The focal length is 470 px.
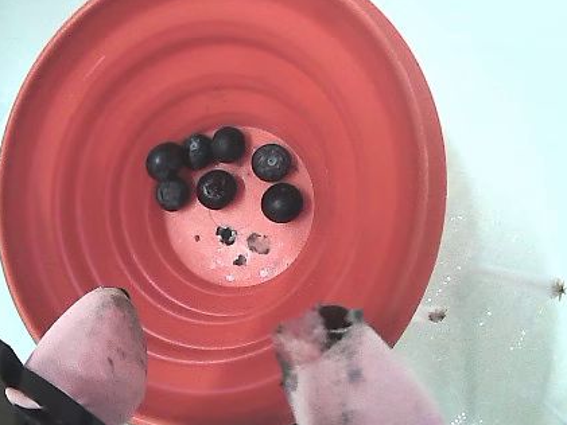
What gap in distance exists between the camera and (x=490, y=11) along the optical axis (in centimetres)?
18.7

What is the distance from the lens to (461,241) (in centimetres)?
18.3

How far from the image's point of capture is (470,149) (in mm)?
186

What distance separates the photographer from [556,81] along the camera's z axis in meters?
0.182

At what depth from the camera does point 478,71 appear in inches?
7.38

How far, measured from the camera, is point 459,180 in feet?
0.609

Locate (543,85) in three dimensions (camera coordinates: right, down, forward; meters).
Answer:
(0.095, -0.047, 0.182)

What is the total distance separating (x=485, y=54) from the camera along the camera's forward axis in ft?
0.613

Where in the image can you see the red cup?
[360,106]

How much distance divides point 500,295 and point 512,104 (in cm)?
7.1

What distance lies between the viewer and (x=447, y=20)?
0.191 meters

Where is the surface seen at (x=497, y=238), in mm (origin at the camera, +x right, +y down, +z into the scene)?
(79, 10, 181)
